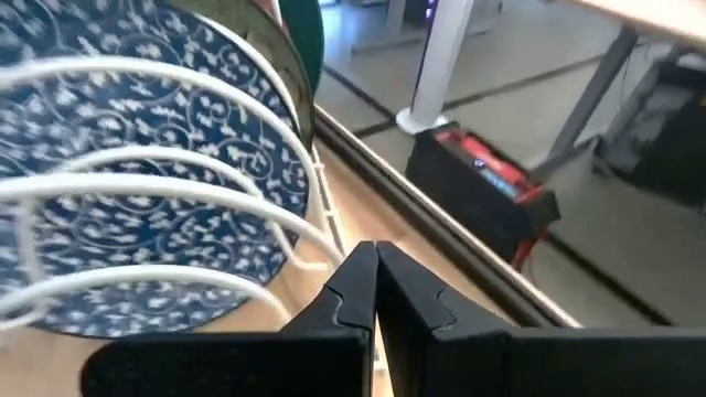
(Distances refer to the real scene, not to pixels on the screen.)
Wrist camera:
Calculate the distance from point column 521, row 30 to point column 644, row 280. Tell me briefly. Answer: Straight line: 2.86m.
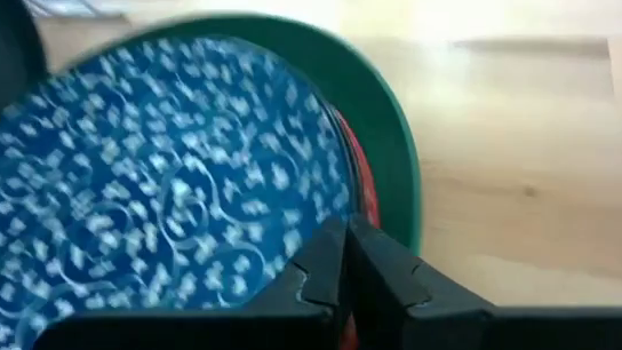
Calculate the distance from point column 584, row 272 to point column 477, row 136. Tell me briefly. Answer: Straight line: 0.07m.
